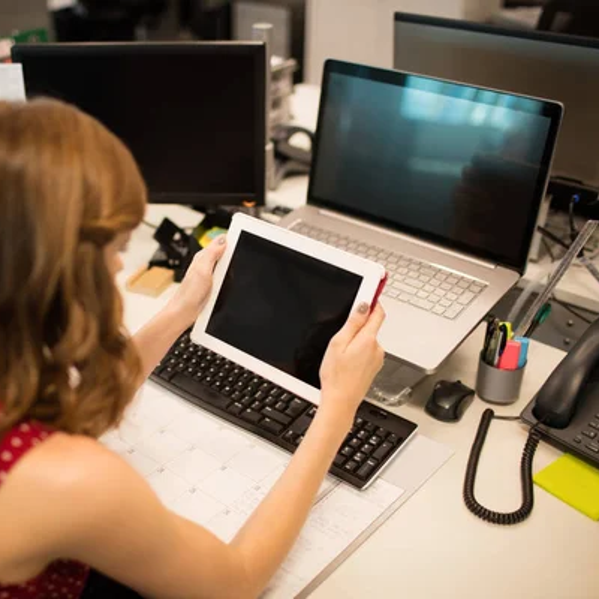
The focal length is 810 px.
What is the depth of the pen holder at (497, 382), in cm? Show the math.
Edges: (475, 379), (521, 387)
Real size across the view ≈ 7.3 cm
Size in pixels = √((521 − 475)² + (387 − 379)²) = 47 px
Depth = focal length × real size ÷ size in pixels = 810 × 7.3 ÷ 47 = 125.8 cm
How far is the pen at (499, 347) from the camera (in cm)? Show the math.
Edges: (507, 323), (491, 364)
Real size across the view ≈ 6.8 cm
Size in pixels = √((507 − 491)² + (364 − 323)²) = 44 px
Depth = focal length × real size ÷ size in pixels = 810 × 6.8 ÷ 44 = 125.2 cm
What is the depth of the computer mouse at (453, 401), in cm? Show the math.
Edges: (461, 381), (436, 419)
Real size across the view ≈ 7.2 cm
Size in pixels = √((461 − 436)² + (419 − 381)²) = 45 px
Depth = focal length × real size ÷ size in pixels = 810 × 7.2 ÷ 45 = 129.6 cm
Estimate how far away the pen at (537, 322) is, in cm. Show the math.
Edges: (550, 303), (525, 337)
Real size across the view ≈ 6.9 cm
Size in pixels = √((550 − 525)² + (337 − 303)²) = 42 px
Depth = focal length × real size ÷ size in pixels = 810 × 6.9 ÷ 42 = 133.1 cm
